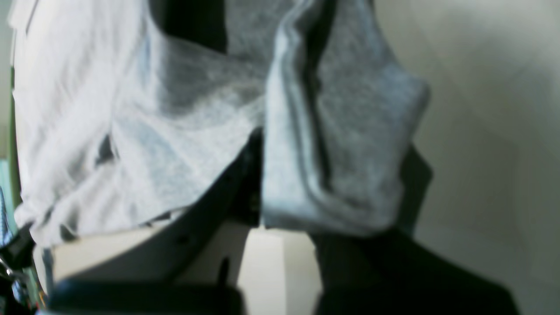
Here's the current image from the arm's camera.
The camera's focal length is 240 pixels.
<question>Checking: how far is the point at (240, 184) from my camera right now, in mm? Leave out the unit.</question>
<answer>79</answer>
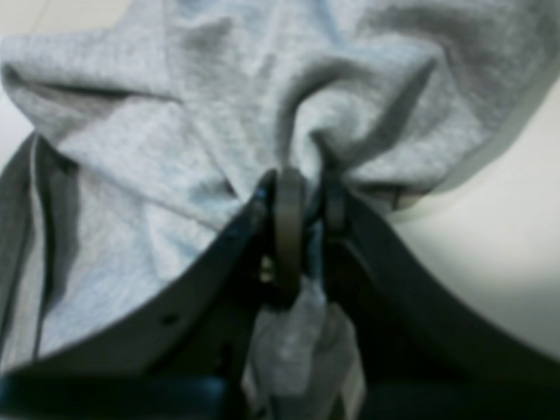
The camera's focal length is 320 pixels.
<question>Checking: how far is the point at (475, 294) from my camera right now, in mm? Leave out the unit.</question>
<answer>114</answer>
